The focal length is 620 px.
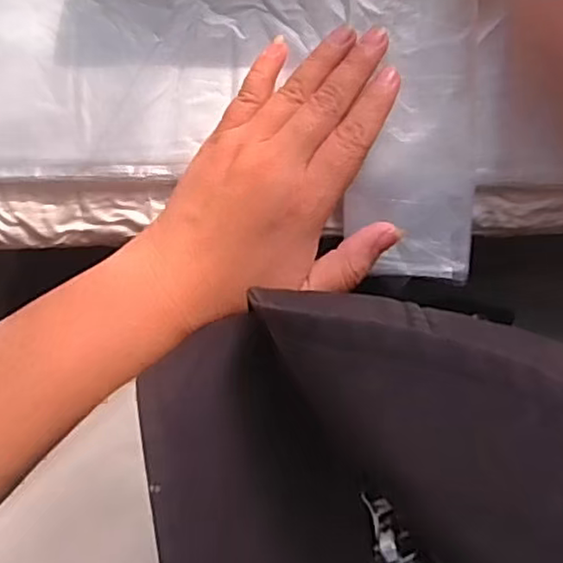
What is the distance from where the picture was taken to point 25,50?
0.283 meters

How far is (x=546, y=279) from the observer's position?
1.420ft

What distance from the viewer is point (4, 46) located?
0.283m

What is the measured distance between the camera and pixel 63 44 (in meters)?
0.284

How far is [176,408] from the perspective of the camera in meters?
0.223

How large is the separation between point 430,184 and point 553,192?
63 mm

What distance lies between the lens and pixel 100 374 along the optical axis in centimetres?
26.0

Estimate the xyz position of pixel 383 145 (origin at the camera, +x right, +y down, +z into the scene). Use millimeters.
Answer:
(50, -67, 296)

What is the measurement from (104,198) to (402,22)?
170 millimetres

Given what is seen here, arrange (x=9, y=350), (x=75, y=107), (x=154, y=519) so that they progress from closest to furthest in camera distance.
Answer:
(x=154, y=519), (x=9, y=350), (x=75, y=107)

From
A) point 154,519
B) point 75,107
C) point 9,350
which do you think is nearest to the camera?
point 154,519

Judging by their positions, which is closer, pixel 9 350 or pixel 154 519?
pixel 154 519

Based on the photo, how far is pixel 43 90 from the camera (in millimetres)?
288

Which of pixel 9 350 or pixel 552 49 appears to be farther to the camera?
pixel 552 49

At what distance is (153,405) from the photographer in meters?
0.225

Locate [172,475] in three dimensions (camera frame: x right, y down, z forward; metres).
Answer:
(-0.033, 0.055, 0.206)

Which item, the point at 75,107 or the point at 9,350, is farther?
the point at 75,107

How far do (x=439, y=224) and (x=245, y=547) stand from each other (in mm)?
172

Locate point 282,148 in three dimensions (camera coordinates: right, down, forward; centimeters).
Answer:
(0.1, -5.8, 26.3)

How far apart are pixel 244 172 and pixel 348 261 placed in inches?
2.26

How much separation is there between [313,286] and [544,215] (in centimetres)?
13.2

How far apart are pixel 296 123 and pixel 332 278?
68 mm

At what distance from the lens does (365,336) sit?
156mm
